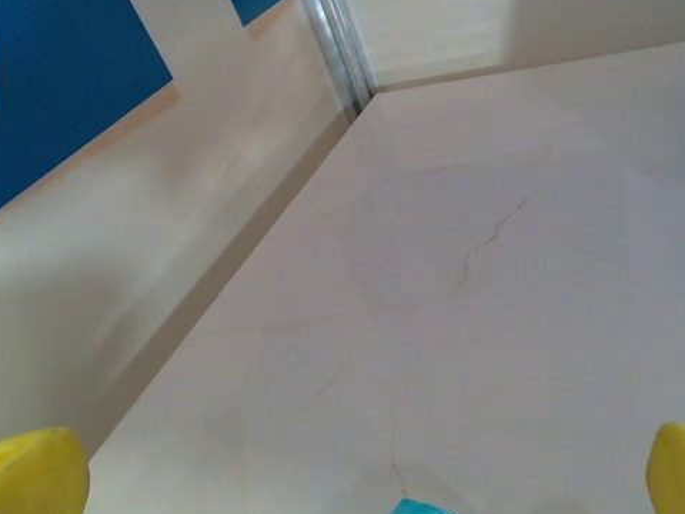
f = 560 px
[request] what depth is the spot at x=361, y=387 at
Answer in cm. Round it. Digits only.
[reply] 30
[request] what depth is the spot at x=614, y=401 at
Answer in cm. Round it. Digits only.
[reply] 24
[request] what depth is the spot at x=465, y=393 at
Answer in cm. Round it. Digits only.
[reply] 27
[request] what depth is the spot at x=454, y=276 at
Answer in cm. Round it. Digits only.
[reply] 34
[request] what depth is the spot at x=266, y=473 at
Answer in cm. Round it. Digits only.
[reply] 28
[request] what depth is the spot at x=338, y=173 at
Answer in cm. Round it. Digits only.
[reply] 50
